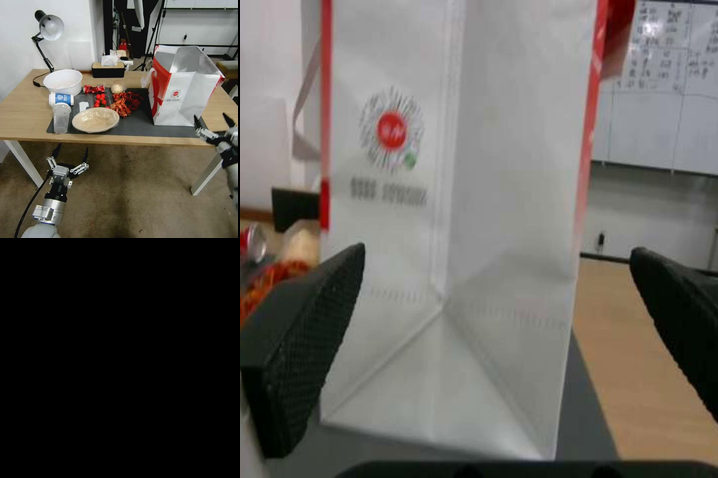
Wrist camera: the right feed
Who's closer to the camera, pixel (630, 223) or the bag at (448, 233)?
bag at (448, 233)
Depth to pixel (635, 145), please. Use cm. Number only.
245.6
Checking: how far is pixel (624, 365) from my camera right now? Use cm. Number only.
37.0
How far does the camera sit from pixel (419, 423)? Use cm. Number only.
25.2
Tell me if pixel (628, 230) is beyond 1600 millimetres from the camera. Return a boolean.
True
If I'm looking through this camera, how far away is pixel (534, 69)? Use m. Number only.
0.212
